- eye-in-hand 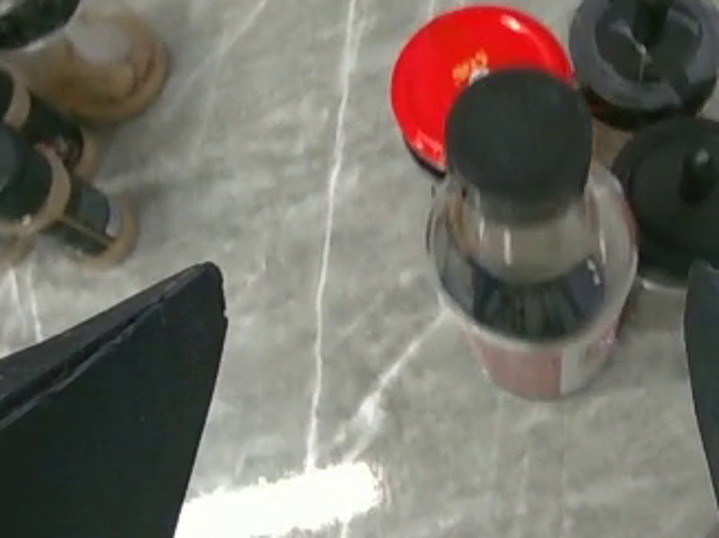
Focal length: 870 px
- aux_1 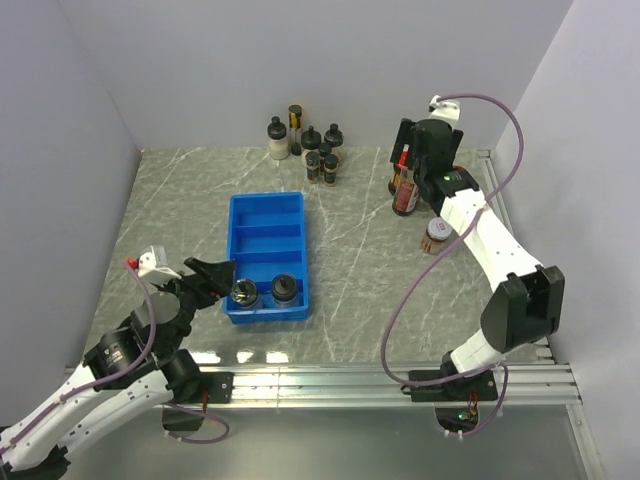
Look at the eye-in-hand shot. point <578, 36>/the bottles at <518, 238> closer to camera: bottles at <518, 238>
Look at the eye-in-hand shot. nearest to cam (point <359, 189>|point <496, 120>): point <496, 120>
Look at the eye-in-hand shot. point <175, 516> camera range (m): 0.137
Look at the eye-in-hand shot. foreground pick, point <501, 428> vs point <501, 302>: point <501, 302>
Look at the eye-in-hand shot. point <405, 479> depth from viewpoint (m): 0.412
